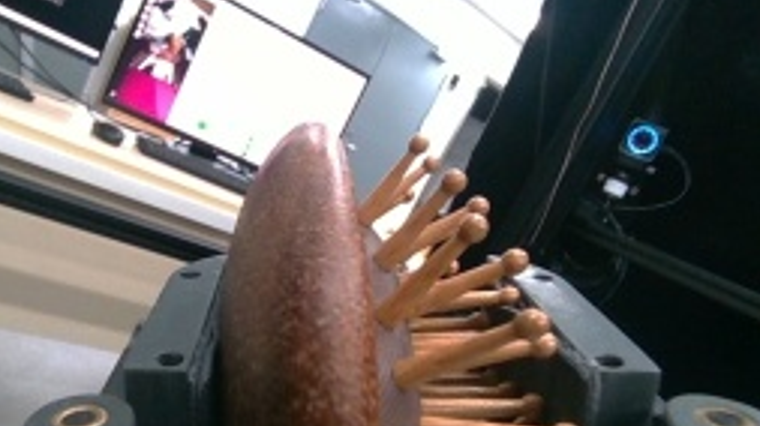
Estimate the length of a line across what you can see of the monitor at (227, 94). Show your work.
Real size: about 35.1 cm
Endpoints: (202, 147), (263, 21)
Size in the image = sqrt((263 - 202)^2 + (147 - 21)^2) = 140 px
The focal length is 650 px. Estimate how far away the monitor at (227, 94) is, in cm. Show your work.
Distance = focal length * real size / size in the image = 650 * 35.1 / 140 = 163.0 cm
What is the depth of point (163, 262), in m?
1.412
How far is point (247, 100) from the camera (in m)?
1.676
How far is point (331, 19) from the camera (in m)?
4.850
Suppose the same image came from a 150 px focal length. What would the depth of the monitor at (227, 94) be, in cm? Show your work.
Distance = focal length * real size / size in the image = 150 * 35.1 / 140 = 37.6 cm
